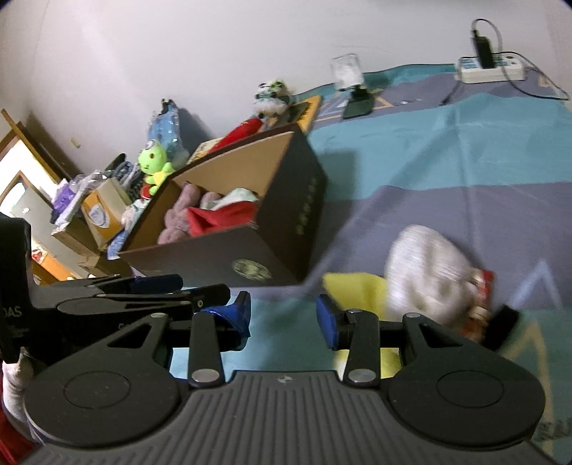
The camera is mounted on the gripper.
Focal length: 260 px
The picture puts the surface at <129, 416> at a depth of 3.6 centimetres.
The distance from the camera to the surface at <347, 100> minus the distance to the surface at <259, 257> comes out to 31.6 centimetres.
Of the surface at <248, 50> and the surface at <479, 317>, the shallower in depth is the surface at <479, 317>.
Along the camera's viewing axis, the surface at <208, 158> is 47.6 centimetres out.
